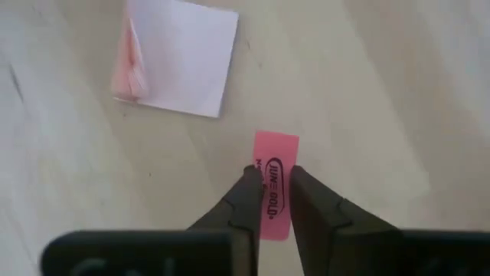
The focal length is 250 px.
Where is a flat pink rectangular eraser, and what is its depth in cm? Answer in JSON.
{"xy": [273, 182], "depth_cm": 10.1}
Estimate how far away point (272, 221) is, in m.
0.101
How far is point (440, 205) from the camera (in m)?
0.174
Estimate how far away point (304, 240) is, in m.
0.079
